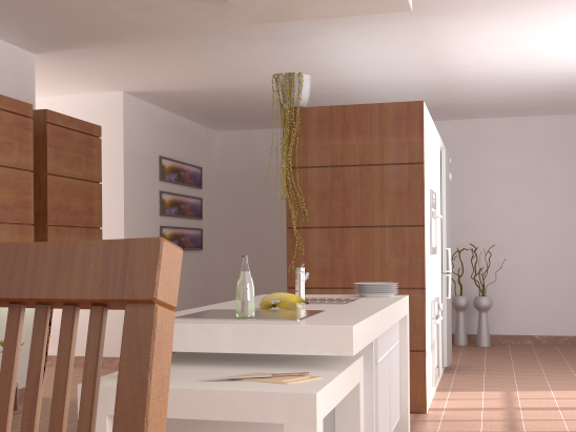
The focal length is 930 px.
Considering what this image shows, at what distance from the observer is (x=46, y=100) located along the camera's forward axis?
27.9ft

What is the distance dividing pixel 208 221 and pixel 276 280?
108 cm

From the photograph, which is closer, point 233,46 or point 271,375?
point 271,375

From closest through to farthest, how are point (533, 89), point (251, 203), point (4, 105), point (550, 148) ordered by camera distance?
point (4, 105), point (533, 89), point (550, 148), point (251, 203)

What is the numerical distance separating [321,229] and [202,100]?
3.17m

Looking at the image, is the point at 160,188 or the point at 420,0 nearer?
the point at 420,0

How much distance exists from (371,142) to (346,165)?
221 millimetres

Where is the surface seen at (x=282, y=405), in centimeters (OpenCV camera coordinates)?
(-2, 54, 265)

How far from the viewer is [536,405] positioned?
638 centimetres

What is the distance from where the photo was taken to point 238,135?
36.8 ft

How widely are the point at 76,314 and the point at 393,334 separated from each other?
4.03 metres

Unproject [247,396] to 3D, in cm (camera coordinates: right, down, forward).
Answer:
(-12, 52, 267)

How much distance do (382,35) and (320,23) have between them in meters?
0.57

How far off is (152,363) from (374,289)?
168 inches

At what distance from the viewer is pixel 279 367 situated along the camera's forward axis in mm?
3223

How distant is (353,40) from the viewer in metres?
6.56

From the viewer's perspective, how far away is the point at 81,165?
21.6 feet

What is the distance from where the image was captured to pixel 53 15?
562 centimetres

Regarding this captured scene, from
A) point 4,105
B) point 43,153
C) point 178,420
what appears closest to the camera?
point 178,420

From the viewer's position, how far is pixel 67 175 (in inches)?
250

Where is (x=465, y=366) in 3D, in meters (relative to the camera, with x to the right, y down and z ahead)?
(1.58, 1.35, 8.48)

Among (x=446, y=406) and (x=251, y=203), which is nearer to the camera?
(x=446, y=406)

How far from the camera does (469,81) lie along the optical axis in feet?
27.2
